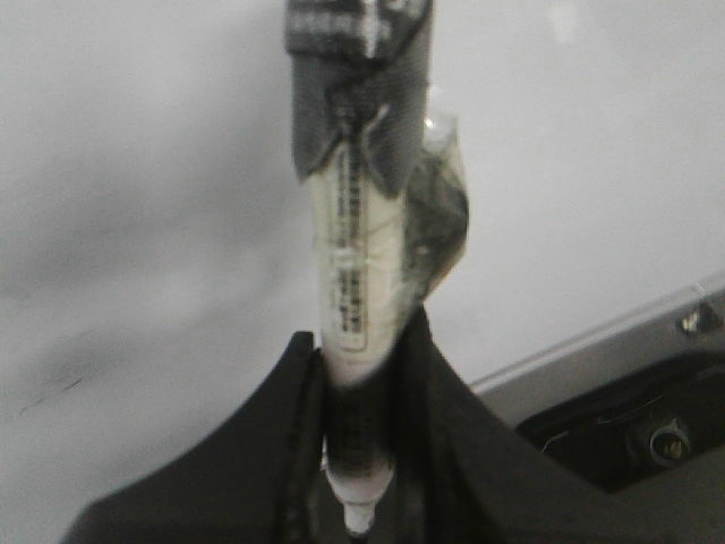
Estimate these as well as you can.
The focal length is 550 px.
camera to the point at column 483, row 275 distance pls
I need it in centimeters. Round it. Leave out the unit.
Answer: 24
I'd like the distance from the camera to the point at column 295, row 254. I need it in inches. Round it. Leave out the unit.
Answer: 8
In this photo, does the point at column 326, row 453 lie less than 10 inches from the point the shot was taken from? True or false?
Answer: true
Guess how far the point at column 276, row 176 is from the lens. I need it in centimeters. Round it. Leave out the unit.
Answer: 17
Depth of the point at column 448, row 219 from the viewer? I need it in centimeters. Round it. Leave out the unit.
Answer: 10
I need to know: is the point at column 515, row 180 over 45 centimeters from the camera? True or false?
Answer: false
